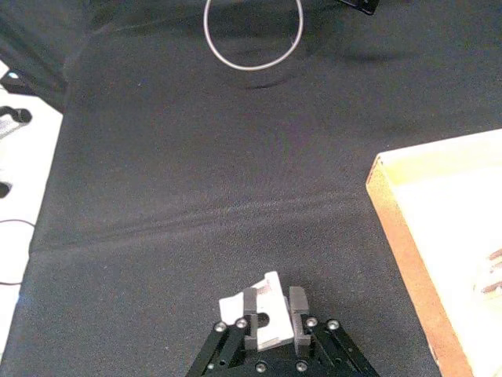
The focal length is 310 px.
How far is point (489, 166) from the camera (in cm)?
23.3
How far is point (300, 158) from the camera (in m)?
0.255
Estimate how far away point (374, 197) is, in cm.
22.5
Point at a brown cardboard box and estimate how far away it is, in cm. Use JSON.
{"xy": [434, 192], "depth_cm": 22.9}
